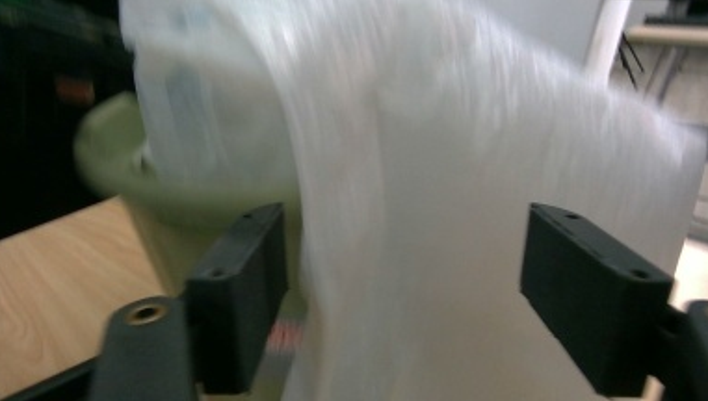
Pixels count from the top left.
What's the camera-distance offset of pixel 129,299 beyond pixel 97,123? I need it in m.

0.164 m.

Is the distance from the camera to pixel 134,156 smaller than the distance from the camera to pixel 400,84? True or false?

False.

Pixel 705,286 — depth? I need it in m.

0.378 m.

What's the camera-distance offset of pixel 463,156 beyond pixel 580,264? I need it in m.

0.075 m.

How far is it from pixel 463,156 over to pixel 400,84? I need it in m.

0.037 m.

